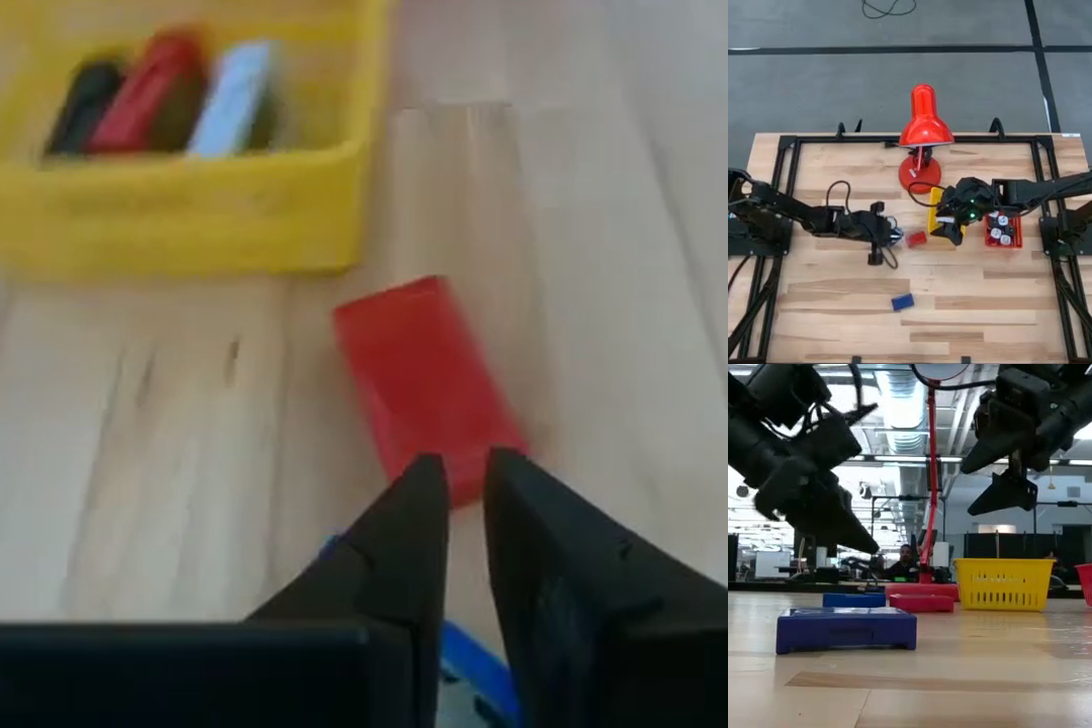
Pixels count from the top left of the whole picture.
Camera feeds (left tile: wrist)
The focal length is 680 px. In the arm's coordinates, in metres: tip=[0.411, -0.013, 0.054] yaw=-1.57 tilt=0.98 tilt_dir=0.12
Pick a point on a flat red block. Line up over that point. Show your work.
Flat red block: at (420, 382)
Where the gripper would land: (498, 591)
Gap right in the image ≈ -0.014 m
Gap up in the image ≈ 0.048 m
Image right, in the arm's axes = (cos(yaw), sin(yaw)) = (cos(-1.57), sin(-1.57)) = (0.001, -1.000)
Image up, in the arm's axes = (-sin(yaw), cos(yaw)) = (1.000, 0.001)
Move = gap right * image right + gap up * image up = -0.014 * (0.001, -1.000) + 0.048 * (1.000, 0.001) = (0.048, 0.014) m
Target = tip + move = (0.411, -0.013) + (0.048, 0.014) = (0.459, 0.001) m
Distance to move = sqrt(0.048^2 + 0.014^2) = 0.050 m
Already lined up (within 0.02 m)? 0.050 >= 0.02, so no
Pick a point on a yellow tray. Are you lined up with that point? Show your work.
Yellow tray: at (109, 193)
Where the gripper would land: (498, 591)
Gap right in the image ≈ -0.090 m
Gap up in the image ≈ 0.091 m
Image right, in the arm's axes = (cos(yaw), sin(yaw)) = (cos(-1.57), sin(-1.57)) = (0.001, -1.000)
Image up, in the arm's axes = (-sin(yaw), cos(yaw)) = (1.000, 0.001)
Move = gap right * image right + gap up * image up = -0.090 * (0.001, -1.000) + 0.091 * (1.000, 0.001) = (0.091, 0.090) m
Target = tip + move = (0.411, -0.013) + (0.091, 0.090) = (0.502, 0.077) m
Distance to move = sqrt(0.091^2 + 0.090^2) = 0.128 m
Lined up (within 0.02 m)? 0.128 >= 0.02, so no
